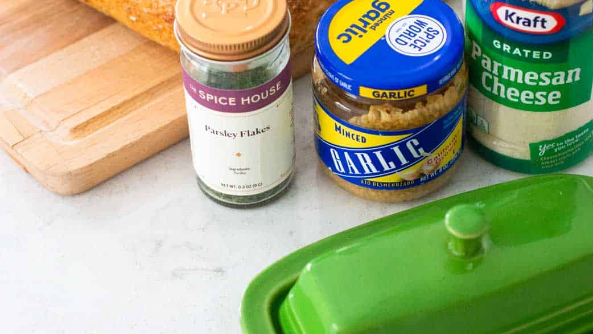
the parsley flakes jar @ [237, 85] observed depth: 65.5 centimeters.
